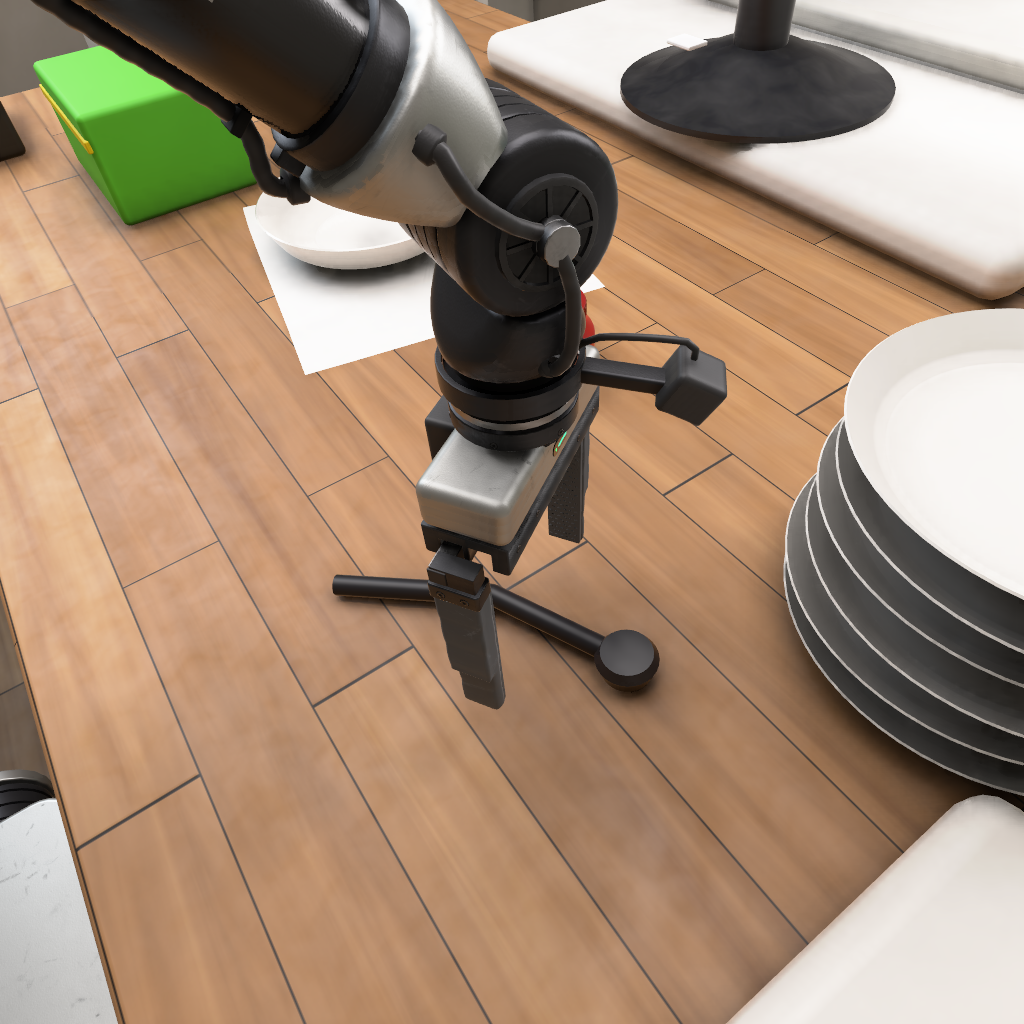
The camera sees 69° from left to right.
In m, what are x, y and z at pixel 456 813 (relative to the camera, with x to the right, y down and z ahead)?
(-0.034, 0.185, 0.459)

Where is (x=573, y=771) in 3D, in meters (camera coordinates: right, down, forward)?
(0.039, 0.164, 0.472)

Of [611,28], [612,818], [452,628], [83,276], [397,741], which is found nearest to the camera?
[452,628]

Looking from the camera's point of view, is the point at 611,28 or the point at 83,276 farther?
the point at 611,28

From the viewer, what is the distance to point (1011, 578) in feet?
1.208

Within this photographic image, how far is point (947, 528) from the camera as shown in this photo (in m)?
0.391

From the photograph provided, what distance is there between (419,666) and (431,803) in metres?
0.098

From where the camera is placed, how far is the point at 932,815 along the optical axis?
17.40 inches

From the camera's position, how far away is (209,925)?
426 mm

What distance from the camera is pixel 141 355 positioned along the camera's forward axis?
2.610ft

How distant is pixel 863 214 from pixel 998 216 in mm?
128

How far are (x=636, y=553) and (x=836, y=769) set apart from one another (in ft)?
0.667

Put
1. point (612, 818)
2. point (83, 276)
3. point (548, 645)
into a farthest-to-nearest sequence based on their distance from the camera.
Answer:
point (83, 276) → point (548, 645) → point (612, 818)

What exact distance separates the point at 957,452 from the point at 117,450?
2.231ft

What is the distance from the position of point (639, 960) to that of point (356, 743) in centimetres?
21.3

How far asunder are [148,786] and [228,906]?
10.1 centimetres

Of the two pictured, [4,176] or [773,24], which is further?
[4,176]

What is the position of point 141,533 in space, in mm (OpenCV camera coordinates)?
(-311, 18, 627)

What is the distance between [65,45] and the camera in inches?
95.05

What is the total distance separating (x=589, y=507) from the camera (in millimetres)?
617

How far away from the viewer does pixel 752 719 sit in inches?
19.20

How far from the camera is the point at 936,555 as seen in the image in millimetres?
415

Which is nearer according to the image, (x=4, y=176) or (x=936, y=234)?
(x=936, y=234)
